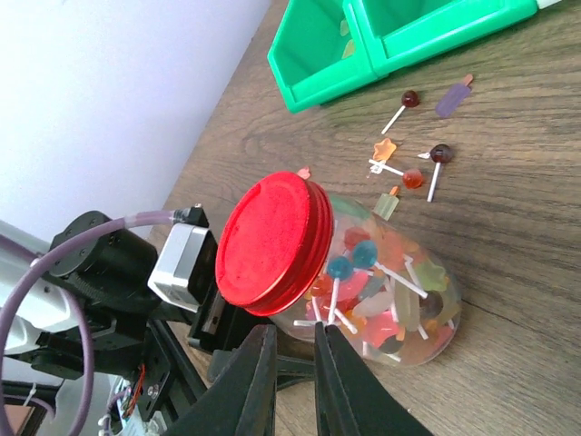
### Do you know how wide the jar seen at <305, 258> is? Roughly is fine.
To fit around the jar seen at <305, 258>, the fingers should spread 6 cm.

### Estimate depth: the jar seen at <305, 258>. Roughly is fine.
From where the picture was taken, the jar seen at <305, 258> is about 13 cm away.

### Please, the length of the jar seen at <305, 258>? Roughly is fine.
A ruler laid along the jar seen at <305, 258> would read about 13 cm.

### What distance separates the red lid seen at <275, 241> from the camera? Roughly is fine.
The red lid seen at <275, 241> has a depth from the camera of 14 cm.

